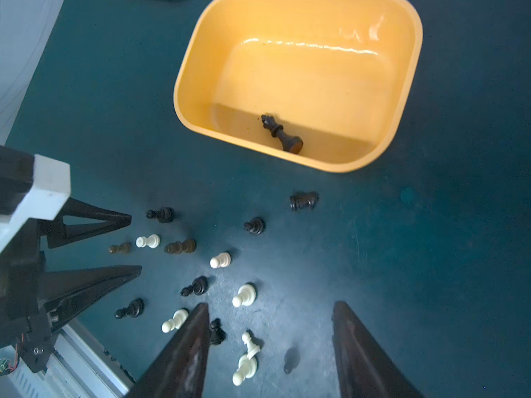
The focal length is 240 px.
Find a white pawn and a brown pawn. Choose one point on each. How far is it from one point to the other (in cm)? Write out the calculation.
White pawn: at (172, 321), depth ≈ 28.6 cm
Brown pawn: at (179, 247), depth ≈ 29.2 cm
Difference in the image plane ≈ 8.3 cm
Depth difference = 29.2 - 28.6 = 0.6 cm
Straight-line distance = √(difference in the image plane² + depth difference²) = √(8.3² + 0.6²) = 8.3 cm
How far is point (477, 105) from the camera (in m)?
0.238
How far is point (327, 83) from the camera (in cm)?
29.1
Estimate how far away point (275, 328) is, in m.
0.267
